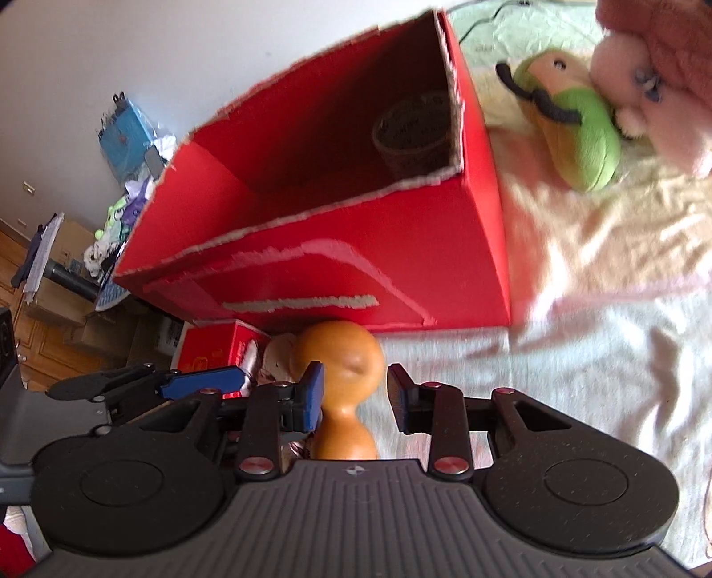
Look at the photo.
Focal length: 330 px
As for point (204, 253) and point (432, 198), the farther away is point (204, 253).
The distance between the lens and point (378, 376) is 19.5 cm.
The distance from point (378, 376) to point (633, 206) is 21.8 cm.
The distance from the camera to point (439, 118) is 26.0 cm.
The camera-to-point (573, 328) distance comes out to 16.6 cm.
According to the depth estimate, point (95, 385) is 15.2 cm from the camera.
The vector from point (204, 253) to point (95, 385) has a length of 11.5 cm.
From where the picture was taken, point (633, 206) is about 17.1 cm away.
